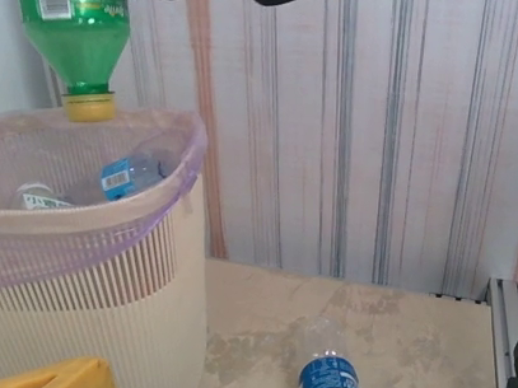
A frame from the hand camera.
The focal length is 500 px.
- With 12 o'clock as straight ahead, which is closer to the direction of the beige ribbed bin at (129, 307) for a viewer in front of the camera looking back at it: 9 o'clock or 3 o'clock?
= 3 o'clock
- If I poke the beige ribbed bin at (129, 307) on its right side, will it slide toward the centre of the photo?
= no
